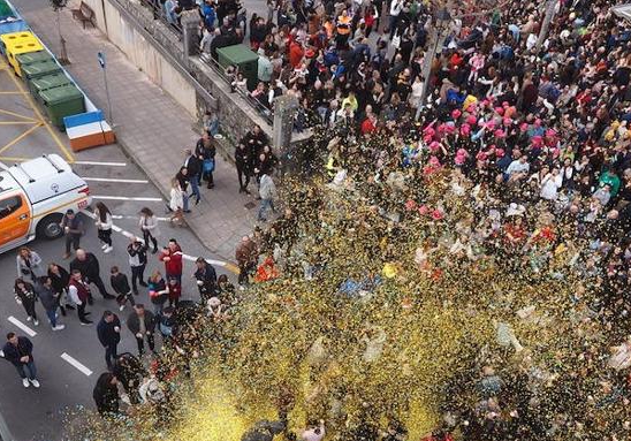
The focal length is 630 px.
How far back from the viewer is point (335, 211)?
16393mm

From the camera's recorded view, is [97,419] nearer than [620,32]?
Yes

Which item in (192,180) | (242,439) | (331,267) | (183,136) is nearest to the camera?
(242,439)

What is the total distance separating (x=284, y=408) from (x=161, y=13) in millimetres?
16281

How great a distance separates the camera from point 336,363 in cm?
1236

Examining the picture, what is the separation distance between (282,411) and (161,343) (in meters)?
3.67

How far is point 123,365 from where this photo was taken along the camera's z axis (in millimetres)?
11549

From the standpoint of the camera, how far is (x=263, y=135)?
17433mm

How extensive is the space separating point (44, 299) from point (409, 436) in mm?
7961

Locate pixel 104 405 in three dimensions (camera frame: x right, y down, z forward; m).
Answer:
(-3.87, 3.39, 10.94)

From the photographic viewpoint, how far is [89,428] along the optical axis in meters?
11.4

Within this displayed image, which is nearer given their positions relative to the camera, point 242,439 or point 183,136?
point 242,439

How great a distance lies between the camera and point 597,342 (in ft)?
43.8

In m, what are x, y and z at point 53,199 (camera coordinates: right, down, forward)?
(-6.77, -0.52, 15.79)

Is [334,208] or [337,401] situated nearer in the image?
[337,401]

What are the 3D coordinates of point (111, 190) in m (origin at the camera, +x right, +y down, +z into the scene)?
(-6.08, -0.86, 18.29)

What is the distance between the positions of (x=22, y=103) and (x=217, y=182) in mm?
8754

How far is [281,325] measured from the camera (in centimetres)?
1337

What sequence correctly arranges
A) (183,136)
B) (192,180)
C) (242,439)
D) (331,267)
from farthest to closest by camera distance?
(183,136) > (192,180) > (331,267) > (242,439)

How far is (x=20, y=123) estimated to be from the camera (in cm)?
2095

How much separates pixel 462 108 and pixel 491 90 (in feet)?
4.67

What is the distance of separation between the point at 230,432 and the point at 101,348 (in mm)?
3794

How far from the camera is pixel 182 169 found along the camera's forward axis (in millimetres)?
17000
